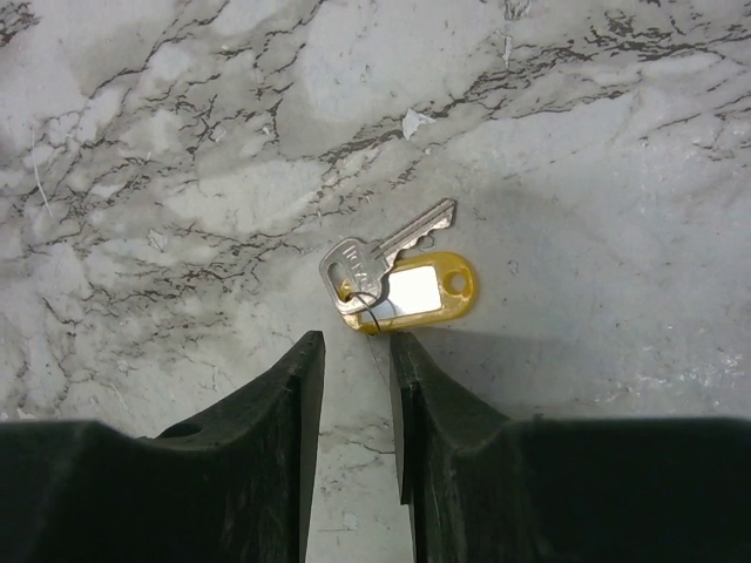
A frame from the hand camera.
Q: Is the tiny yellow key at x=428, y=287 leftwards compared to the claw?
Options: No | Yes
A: No
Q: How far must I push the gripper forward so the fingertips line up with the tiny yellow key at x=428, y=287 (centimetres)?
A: 1.4cm
